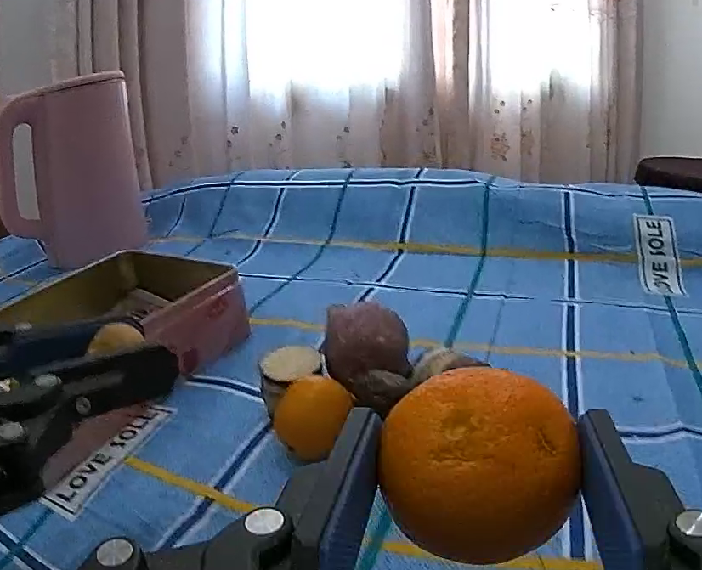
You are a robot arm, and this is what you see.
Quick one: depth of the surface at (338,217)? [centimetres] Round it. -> Maybe 53cm.
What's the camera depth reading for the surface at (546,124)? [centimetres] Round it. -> Somewhere near 193cm.
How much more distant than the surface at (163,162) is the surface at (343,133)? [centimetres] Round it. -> The surface at (343,133) is 23cm farther back.
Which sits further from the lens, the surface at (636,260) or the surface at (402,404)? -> the surface at (636,260)
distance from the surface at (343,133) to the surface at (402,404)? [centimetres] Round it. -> The distance is about 137cm.
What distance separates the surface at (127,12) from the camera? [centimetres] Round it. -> The surface at (127,12) sits about 99cm away.
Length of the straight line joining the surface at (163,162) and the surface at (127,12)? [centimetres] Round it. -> ~37cm
